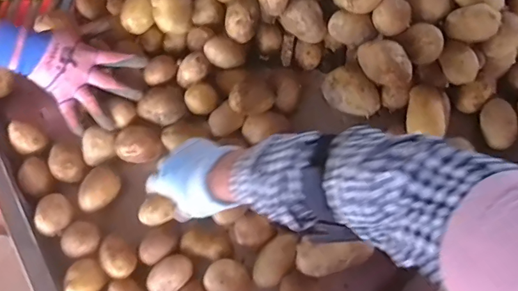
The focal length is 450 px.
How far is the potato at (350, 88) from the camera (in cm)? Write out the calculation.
Edge pixels: (321, 91), (379, 92)
True span ≈ 8.0 cm
Span in pixels = √((379 − 321)² + (92 − 91)²) = 58 px
Distance = focal length × true span / span in pixels = 450 × 8.0 / 58 = 62.1 cm
